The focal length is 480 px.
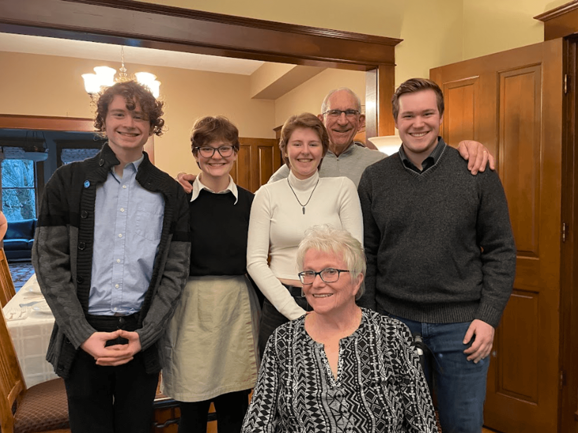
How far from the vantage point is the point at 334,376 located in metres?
1.40

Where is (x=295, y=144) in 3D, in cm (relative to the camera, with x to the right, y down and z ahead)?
(3, -27, 181)

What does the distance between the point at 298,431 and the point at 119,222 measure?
34.1 inches

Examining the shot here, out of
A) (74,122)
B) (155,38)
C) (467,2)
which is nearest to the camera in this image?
(155,38)

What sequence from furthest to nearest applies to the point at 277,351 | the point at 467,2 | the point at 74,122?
the point at 74,122
the point at 467,2
the point at 277,351

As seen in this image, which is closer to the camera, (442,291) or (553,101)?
(442,291)

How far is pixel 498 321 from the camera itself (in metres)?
1.59

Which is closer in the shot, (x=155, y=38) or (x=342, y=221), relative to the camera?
(x=342, y=221)

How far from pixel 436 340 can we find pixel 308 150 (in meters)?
0.81

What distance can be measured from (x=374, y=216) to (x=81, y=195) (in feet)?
3.32

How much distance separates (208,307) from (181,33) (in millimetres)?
1564

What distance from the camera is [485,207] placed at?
1.62m

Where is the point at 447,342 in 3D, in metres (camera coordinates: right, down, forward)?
(0.53, 0.42, 1.63)

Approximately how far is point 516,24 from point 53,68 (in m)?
4.96

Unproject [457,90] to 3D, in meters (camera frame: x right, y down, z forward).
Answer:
(1.06, -0.79, 3.04)

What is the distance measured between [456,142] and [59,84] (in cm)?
469

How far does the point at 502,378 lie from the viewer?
2816 mm

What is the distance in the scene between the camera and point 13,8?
227 centimetres

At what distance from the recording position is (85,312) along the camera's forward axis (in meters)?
1.58

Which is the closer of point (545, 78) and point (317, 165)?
point (317, 165)

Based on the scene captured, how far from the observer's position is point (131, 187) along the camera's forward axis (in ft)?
5.43

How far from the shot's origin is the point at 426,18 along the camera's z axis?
3248mm

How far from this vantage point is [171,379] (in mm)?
1817
